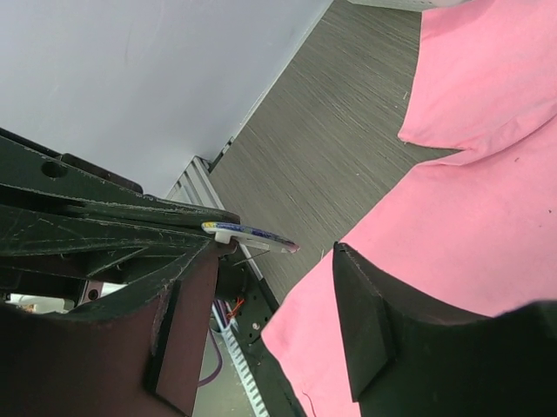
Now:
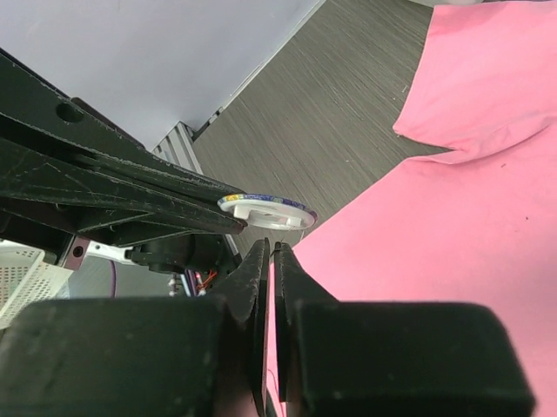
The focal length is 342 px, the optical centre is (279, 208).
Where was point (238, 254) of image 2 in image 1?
[263, 278]
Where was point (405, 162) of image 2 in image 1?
[415, 169]
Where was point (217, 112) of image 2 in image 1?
[228, 142]
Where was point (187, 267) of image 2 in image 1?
[216, 297]
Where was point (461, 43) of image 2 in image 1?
[456, 42]
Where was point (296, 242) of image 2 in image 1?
[317, 262]
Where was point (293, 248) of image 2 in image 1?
[314, 267]
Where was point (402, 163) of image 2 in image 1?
[412, 170]
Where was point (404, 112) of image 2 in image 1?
[407, 119]
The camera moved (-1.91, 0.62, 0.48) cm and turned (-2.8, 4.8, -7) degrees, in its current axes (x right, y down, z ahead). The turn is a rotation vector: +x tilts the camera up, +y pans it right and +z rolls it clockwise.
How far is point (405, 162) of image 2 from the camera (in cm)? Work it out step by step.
Match in image 1: (415, 169)
Lens distortion: small
With the camera's turn undone = (415, 169) rotated by (2.8, -4.8, 7) degrees = (388, 168)
Shift in x = 388 - 405 = -17 px
Pixels from centre = 388 - 279 = 109 px
Depth = (focal length · move right - pixels from centre · move ahead) / shift = (342 · (-1.91) - 109 · 0.48) / (-17) = (-653.22 - 52.32) / (-17) = -705.54 / (-17) = 41.5 cm
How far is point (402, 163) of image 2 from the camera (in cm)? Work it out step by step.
Match in image 1: (412, 170)
Lens distortion: small
With the camera's turn undone = (412, 170) rotated by (2.8, -4.8, 7) degrees = (385, 169)
Shift in x = 385 - 402 = -17 px
Pixels from centre = 385 - 279 = 106 px
Depth = (focal length · move right - pixels from centre · move ahead) / shift = (342 · (-1.91) - 106 · 0.48) / (-17) = (-653.22 - 50.88) / (-17) = -704.1 / (-17) = 41.4 cm
